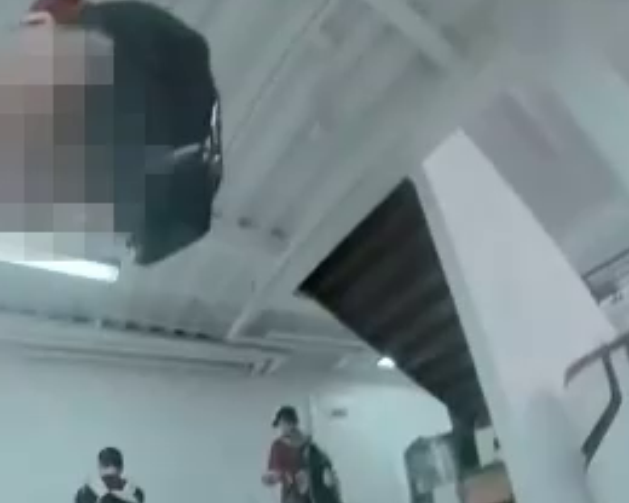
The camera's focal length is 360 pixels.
Q1. What is the distance between the camera and pixel [146, 414], in m? Just the number.
A1. 3.03

Q2. Verify: pixel [618, 136] has smaller depth from the camera than pixel [431, 136]. (Y/N)
A2. Y.

Q3. Pixel [332, 240] — depth, in m? Just the number.
A3. 2.48

Q4. Tell me the distance from the viewpoint to pixel [255, 32]. Measure in m. Just the number.
A4. 1.68

